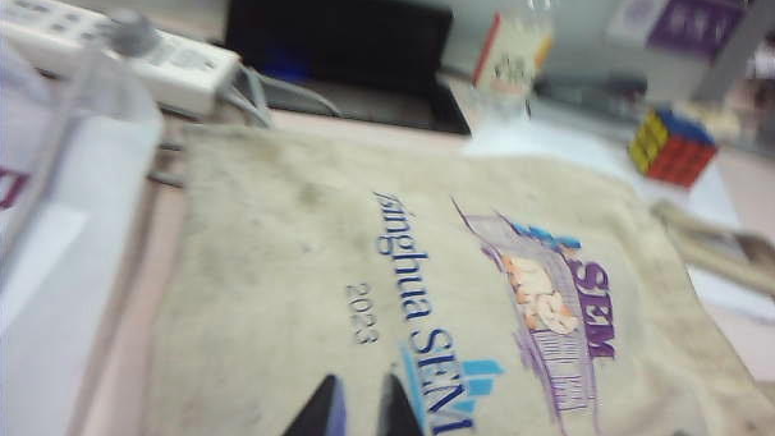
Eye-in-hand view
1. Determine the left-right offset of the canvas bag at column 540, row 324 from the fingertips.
Right 7.9 cm.
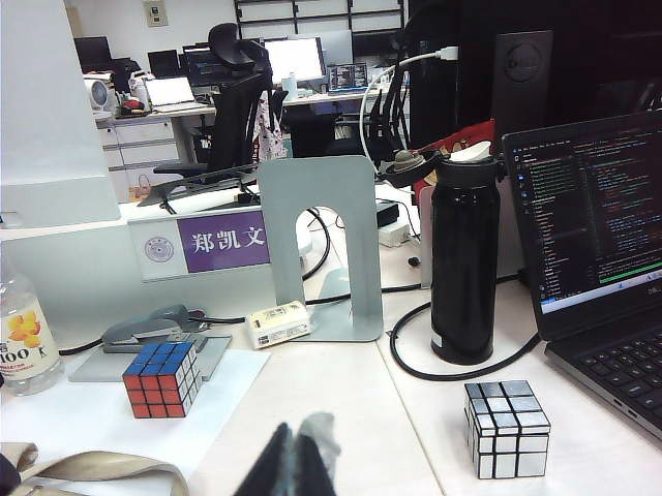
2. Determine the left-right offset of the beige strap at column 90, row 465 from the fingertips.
Left 22.4 cm.
